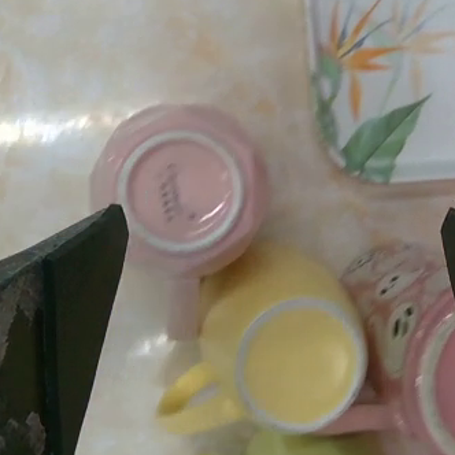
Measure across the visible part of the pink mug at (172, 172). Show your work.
True span: about 7.1 cm
Endpoints: (137, 112), (226, 265)
Span in pixels = sqrt((226 - 137)^2 + (265 - 112)^2) = 177 px
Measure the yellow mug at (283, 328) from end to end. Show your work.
True span: about 7.7 cm
Endpoints: (251, 420), (309, 257)
Span in pixels = sqrt((309 - 251)^2 + (420 - 257)^2) = 173 px
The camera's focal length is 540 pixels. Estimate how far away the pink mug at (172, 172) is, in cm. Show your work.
Distance = focal length * true span / span in pixels = 540 * 7.1 / 177 = 21.7 cm
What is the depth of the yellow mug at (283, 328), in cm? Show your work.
Distance = focal length * true span / span in pixels = 540 * 7.7 / 173 = 24.0 cm
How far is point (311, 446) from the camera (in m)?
0.272
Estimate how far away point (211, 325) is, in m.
0.245
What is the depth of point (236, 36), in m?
0.325
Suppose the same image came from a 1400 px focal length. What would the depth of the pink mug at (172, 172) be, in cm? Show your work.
Distance = focal length * true span / span in pixels = 1400 * 7.1 / 177 = 56.2 cm
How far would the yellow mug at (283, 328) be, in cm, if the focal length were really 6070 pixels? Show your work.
Distance = focal length * true span / span in pixels = 6070 * 7.7 / 173 = 270.2 cm
